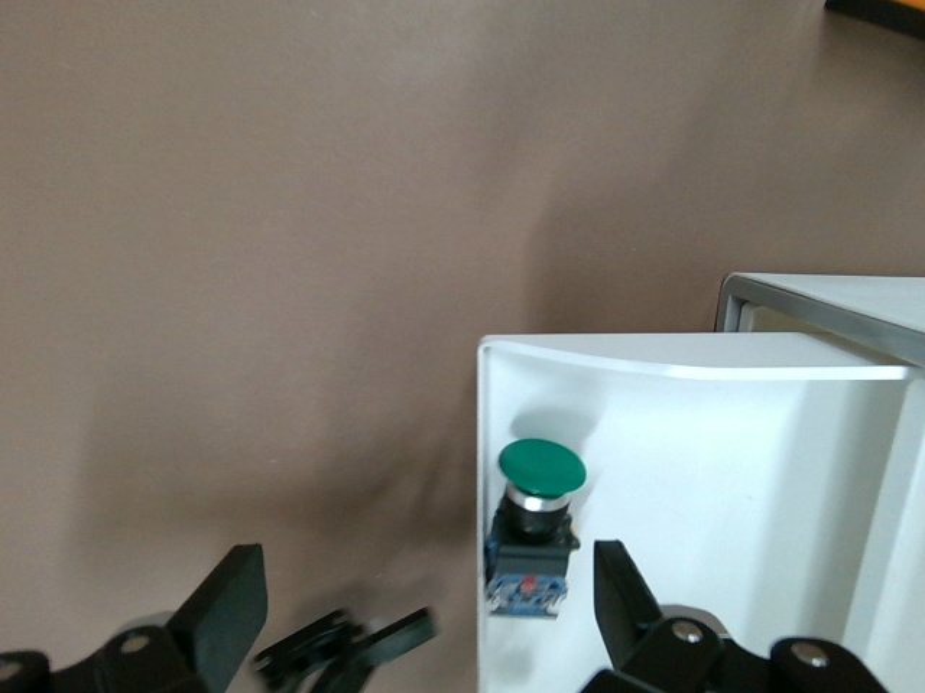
Across and up/down, how far is the green-capped button from where the TCP is pointing in millimeters? Digits only. Positive means right and down. 42, -1
How much more forward travel do the fingers need to be level with the green-capped button in millimeters? Digits only. 74
